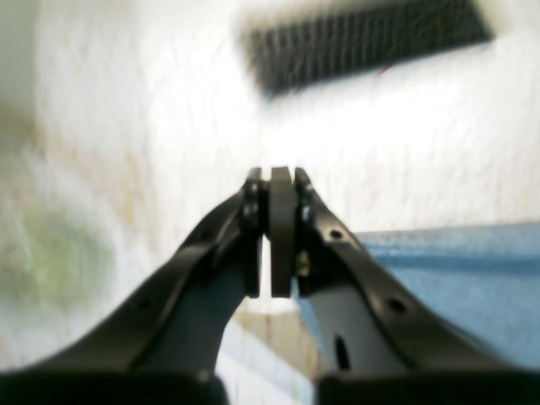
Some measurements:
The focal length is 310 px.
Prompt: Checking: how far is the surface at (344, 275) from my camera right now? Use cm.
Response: Estimated at 7.5 cm.

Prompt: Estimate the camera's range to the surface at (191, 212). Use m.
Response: It's 0.374 m away.

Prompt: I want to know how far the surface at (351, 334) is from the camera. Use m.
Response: 0.073 m from the camera.

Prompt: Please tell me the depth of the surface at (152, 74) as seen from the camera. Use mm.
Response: Somewhere near 430 mm.

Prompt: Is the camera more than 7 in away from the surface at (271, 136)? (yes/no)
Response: Yes

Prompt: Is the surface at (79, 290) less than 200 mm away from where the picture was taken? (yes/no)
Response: No

